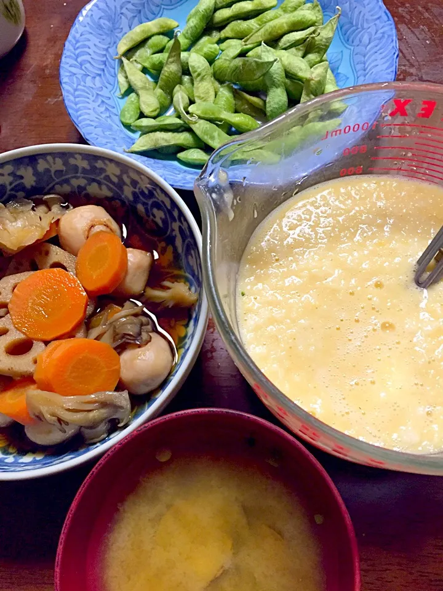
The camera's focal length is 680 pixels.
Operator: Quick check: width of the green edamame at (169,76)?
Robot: 0.5 in, roughly.
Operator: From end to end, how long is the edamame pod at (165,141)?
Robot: 1.8 in end to end.
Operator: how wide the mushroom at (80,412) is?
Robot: Somewhere near 0.8 in.
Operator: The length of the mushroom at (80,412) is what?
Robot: I'd guess 1.8 in.
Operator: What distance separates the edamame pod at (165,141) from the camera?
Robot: 16.2 in from the camera.
